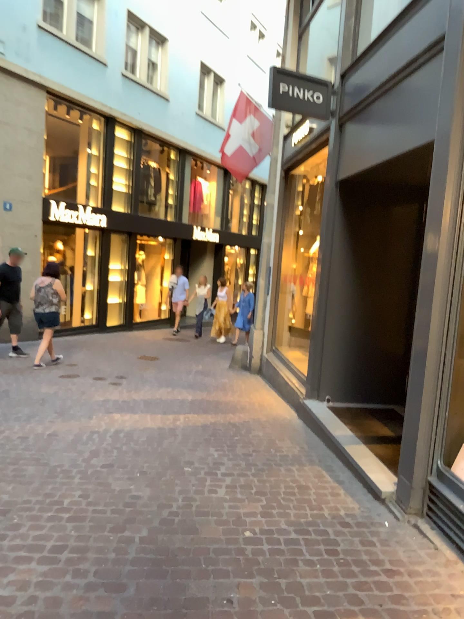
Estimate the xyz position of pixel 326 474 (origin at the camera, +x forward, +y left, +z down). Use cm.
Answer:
(372, -68, 123)

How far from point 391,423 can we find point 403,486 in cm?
146

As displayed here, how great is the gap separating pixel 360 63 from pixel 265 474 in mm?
3562

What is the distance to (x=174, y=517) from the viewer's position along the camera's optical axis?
9.47ft

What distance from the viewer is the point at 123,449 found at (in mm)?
4023

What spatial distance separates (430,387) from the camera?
300 centimetres

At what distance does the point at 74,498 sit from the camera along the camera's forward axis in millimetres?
3080

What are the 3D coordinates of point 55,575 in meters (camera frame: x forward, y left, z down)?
(2.27, 0.77, 1.19)

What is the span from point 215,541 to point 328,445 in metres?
1.97

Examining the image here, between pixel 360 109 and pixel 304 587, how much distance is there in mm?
3782

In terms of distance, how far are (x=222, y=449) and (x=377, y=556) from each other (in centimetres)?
178

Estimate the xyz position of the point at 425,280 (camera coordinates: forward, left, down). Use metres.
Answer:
(2.98, -1.12, -0.13)

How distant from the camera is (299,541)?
8.73ft

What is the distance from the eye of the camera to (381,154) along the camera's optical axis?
4.01 m

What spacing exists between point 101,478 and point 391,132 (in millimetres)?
3173

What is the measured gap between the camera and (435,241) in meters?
2.92

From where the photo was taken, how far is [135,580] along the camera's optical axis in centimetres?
226

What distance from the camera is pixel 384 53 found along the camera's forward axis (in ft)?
13.0
